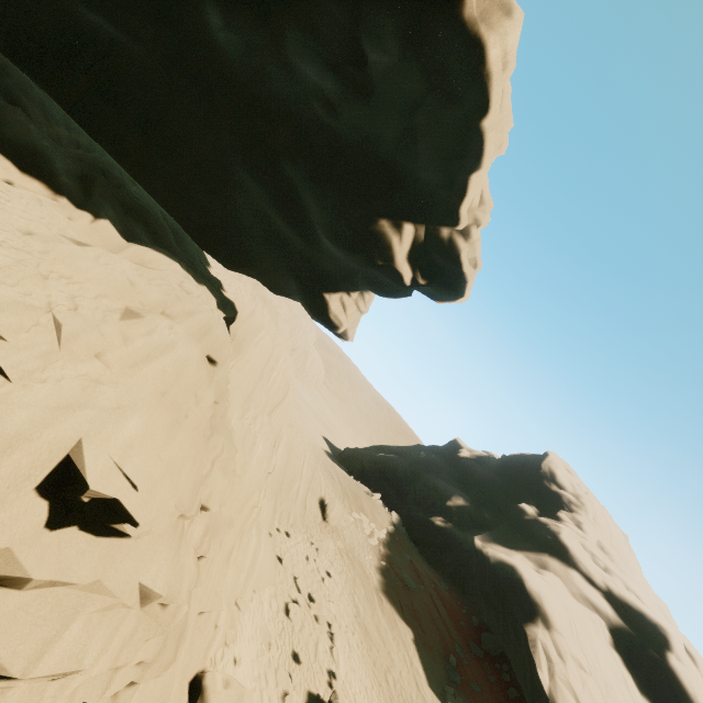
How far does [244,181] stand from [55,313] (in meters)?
6.56

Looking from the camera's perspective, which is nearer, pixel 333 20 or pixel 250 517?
pixel 333 20

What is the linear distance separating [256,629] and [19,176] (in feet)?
47.7

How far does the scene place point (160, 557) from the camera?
5.70m

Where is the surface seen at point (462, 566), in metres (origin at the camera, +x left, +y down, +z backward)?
(-9.00, 17.33, -28.36)

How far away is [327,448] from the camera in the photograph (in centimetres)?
4569

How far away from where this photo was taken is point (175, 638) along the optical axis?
6551 mm

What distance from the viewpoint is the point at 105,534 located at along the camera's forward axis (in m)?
5.02

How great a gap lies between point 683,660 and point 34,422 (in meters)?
37.9

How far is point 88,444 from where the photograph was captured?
425 cm

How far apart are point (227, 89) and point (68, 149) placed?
5.44 m

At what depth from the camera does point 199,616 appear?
895 centimetres

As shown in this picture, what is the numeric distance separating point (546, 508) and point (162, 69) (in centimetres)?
4537

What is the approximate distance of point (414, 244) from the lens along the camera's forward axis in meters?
10.1

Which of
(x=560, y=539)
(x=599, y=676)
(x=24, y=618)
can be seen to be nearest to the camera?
(x=24, y=618)

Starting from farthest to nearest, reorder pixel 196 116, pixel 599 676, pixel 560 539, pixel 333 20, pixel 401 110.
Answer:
pixel 560 539 → pixel 599 676 → pixel 196 116 → pixel 401 110 → pixel 333 20

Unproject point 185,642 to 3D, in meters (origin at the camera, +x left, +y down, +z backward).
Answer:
(3.25, 5.68, -6.87)

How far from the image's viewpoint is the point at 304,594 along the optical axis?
15.8 metres

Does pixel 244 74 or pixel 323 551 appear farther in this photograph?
pixel 323 551

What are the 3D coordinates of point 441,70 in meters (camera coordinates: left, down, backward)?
(-1.59, -4.98, -6.24)

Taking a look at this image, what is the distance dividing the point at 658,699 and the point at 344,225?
34083mm

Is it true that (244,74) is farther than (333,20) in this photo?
Yes

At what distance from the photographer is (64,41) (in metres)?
7.44
